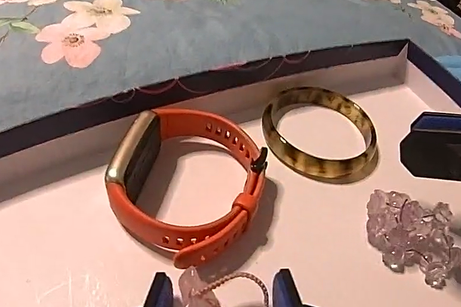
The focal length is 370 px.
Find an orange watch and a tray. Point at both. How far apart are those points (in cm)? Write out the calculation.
Orange watch: at (193, 245), depth ≈ 12.9 cm
Tray: at (24, 259), depth ≈ 13.6 cm
Difference across the image ≈ 7.3 cm
Depth difference = 13.6 - 12.9 = 0.7 cm
Distance = √(difference across the image² + depth difference²) = √(7.3² + 0.7²) = 7.3 cm
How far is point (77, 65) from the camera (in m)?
0.32
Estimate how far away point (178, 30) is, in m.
0.38
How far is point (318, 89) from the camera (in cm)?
20.1
